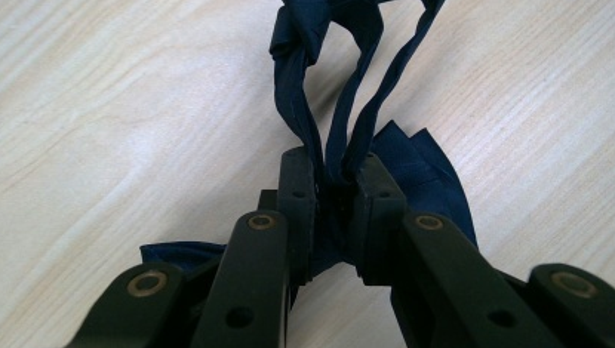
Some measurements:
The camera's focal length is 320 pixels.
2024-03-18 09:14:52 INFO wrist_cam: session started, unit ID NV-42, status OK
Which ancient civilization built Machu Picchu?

The Inca

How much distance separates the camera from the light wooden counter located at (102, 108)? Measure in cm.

Maybe 12.9 cm.

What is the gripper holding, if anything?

Dark blue fabric

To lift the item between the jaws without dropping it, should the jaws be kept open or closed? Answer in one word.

Closed

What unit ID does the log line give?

The unit ID in the log line is NV-42.

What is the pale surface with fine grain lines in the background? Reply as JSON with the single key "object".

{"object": "wooden tabletop"}

